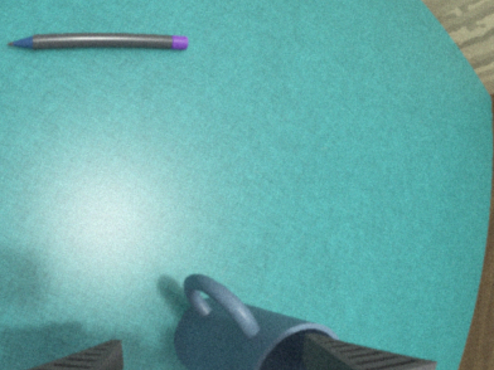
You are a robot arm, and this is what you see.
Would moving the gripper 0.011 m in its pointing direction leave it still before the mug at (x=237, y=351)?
Yes.
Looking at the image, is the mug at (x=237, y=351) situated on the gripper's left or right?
Right.
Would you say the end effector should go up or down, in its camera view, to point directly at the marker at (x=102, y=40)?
Up.
